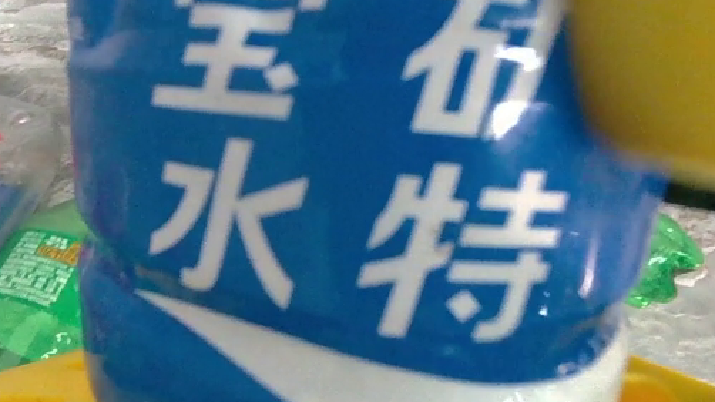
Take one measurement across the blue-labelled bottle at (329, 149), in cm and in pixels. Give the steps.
Real span: about 5.4 cm
Opposite edges: (73, 149), (606, 149)
Apparent span = 606 - 73 = 533 px
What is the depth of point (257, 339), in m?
0.051
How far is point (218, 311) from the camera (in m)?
0.052
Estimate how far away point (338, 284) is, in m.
0.049
